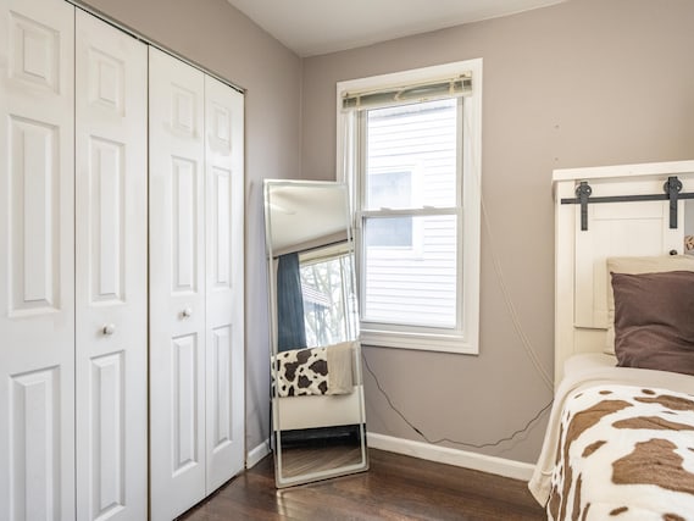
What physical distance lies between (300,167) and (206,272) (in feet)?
3.64

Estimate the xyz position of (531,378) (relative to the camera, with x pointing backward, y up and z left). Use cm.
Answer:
(-225, -65, -101)

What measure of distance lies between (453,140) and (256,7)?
1316 mm

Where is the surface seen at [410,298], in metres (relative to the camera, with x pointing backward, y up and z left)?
(-2.59, -0.24, -0.40)

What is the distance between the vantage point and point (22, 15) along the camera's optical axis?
4.29 feet

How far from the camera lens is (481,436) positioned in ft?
7.78

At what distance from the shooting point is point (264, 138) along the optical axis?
97.2 inches

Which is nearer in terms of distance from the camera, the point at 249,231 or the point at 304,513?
the point at 304,513

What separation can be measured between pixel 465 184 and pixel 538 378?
1.15 metres

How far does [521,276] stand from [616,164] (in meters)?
0.72

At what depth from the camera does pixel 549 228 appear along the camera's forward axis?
2216 mm

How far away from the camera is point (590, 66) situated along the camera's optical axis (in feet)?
6.97

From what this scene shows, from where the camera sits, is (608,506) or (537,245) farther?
(537,245)

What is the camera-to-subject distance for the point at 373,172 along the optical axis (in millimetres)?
2680

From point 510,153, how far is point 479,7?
79cm

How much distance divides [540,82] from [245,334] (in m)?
2.13

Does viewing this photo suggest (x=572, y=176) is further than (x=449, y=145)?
No

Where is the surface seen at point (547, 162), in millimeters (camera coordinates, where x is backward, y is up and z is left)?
(-2220, 524, -1075)

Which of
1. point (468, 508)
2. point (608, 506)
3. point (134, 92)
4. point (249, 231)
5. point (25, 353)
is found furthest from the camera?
point (249, 231)

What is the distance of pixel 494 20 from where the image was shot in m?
2.31

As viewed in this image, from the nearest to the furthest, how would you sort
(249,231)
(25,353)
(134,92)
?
1. (25,353)
2. (134,92)
3. (249,231)

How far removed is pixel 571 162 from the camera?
7.12 ft

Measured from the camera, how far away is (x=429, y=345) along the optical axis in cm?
249
